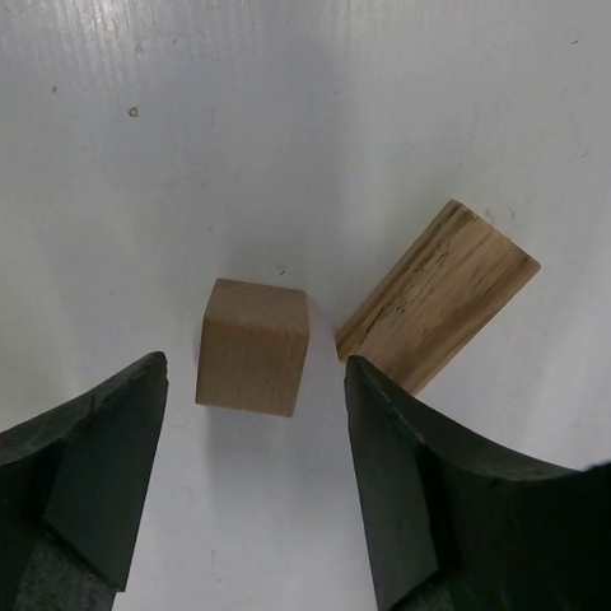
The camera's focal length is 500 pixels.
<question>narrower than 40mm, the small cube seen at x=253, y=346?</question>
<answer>Yep.</answer>
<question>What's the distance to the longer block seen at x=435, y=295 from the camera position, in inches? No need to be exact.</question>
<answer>About 6in.</answer>
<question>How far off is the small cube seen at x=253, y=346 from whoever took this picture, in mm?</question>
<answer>About 139mm.</answer>
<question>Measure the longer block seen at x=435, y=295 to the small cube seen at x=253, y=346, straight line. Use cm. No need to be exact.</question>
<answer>About 6cm.</answer>
